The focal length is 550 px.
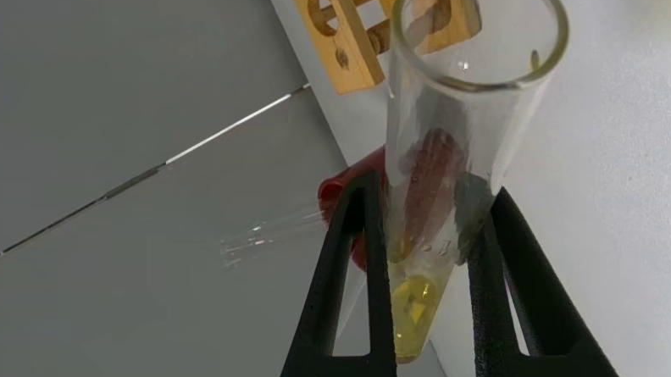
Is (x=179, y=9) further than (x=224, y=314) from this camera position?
No

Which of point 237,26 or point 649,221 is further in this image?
point 237,26

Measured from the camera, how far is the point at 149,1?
0.437 meters

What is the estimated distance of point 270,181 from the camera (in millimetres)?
496

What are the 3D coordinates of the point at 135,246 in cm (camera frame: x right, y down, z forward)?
(-15.7, 4.6, 44.3)

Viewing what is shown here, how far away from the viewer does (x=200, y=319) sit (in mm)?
471

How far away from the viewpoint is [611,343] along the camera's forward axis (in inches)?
14.25

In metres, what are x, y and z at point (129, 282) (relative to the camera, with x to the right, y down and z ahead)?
(-0.162, 0.075, 0.443)

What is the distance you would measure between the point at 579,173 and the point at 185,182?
0.304 meters

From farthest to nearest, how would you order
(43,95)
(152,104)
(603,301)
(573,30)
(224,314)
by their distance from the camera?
(224,314), (152,104), (43,95), (603,301), (573,30)

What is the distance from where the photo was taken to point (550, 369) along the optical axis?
75mm

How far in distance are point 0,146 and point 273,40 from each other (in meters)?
0.224

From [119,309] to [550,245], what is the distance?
1.084 feet

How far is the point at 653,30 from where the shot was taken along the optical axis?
0.236 m

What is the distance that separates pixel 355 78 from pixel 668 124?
0.155m

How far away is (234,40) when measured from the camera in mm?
472

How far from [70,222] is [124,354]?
11.3 cm

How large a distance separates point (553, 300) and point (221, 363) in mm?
439

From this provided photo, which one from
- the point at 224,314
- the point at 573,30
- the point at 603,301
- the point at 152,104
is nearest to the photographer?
the point at 573,30

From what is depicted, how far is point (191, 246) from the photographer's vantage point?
46.5cm

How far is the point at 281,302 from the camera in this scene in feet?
1.666

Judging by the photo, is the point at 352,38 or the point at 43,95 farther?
the point at 43,95

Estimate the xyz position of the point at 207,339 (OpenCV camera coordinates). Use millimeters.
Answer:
(-109, 130, 475)
